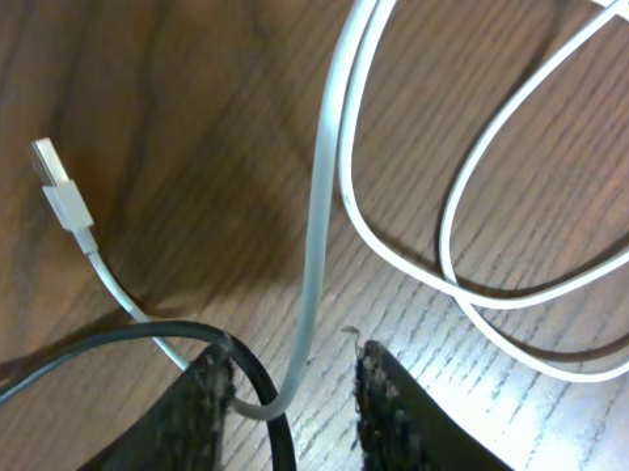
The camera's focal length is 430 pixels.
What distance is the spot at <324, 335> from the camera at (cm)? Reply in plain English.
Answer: From the viewpoint of this photo, the spot at <324, 335> is 13.3 centimeters away.
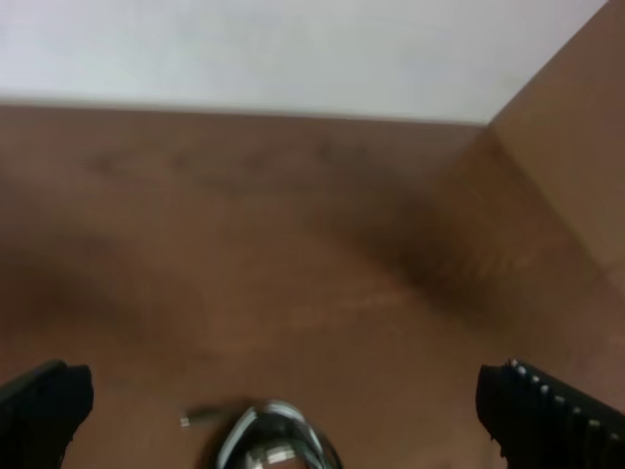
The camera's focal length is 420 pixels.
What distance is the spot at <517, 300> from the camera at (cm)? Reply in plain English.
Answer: From the viewpoint of this photo, the spot at <517, 300> is 68.0 centimeters away.
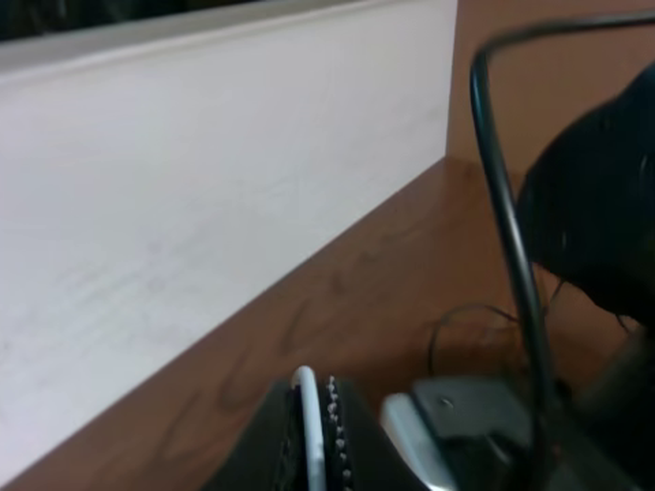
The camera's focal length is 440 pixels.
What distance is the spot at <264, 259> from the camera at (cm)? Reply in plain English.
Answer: From the viewpoint of this photo, the spot at <264, 259> is 66.0 centimeters away.
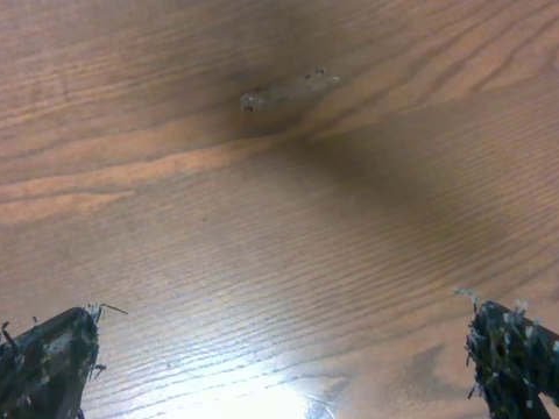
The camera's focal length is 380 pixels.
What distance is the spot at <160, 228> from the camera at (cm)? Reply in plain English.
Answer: From the viewpoint of this photo, the spot at <160, 228> is 28.4 centimeters away.
